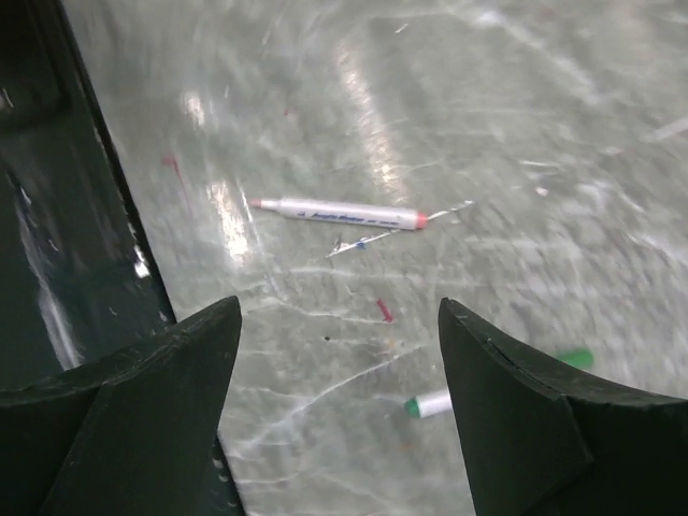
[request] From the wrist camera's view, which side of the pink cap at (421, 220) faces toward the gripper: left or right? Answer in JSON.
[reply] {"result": "left"}
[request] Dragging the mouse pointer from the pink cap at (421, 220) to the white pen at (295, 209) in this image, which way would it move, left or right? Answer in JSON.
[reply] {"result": "left"}
